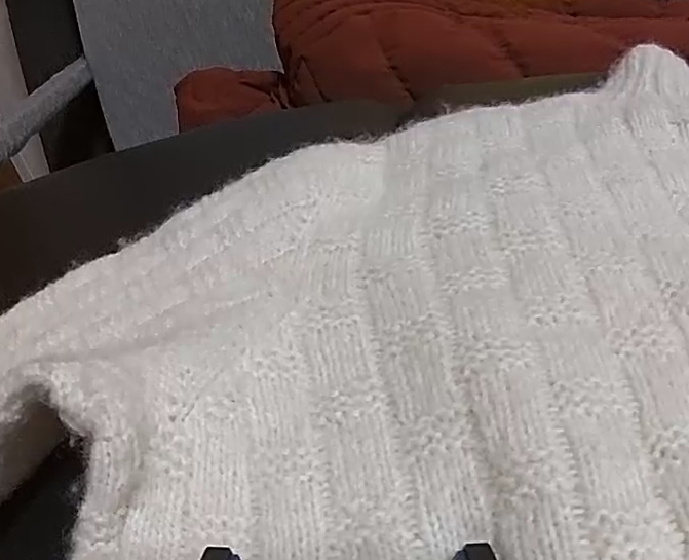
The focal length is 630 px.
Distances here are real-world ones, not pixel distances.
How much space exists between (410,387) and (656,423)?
62 millimetres

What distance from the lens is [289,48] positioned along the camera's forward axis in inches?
23.66

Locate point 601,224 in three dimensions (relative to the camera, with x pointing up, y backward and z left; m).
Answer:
(0.020, -0.189, -0.081)

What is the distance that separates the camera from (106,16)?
87.3 cm

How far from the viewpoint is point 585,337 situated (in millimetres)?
154

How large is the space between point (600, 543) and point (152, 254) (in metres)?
0.18

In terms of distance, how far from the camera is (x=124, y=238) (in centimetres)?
30.5

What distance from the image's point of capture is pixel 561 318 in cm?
16.1

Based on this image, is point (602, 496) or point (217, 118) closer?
point (602, 496)

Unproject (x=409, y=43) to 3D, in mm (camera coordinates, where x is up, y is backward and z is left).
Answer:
(208, -526, -55)

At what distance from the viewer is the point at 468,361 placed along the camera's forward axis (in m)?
0.16

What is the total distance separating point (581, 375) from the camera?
0.472 ft

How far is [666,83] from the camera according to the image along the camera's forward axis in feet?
0.78

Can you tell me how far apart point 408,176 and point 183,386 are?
120 millimetres

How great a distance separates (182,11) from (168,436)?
0.84 metres

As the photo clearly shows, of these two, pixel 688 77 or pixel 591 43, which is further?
pixel 591 43

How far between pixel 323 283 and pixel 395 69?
38.0cm

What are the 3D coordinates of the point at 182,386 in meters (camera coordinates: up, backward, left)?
(-0.029, -0.169, 0.045)

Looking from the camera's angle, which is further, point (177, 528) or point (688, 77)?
point (688, 77)

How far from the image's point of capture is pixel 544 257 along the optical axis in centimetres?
18.2

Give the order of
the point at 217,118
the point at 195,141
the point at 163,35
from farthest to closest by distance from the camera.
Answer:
the point at 163,35
the point at 217,118
the point at 195,141

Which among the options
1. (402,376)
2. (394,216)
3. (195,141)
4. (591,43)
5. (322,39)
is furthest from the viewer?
(322,39)

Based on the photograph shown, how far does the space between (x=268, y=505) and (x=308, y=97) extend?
503 millimetres
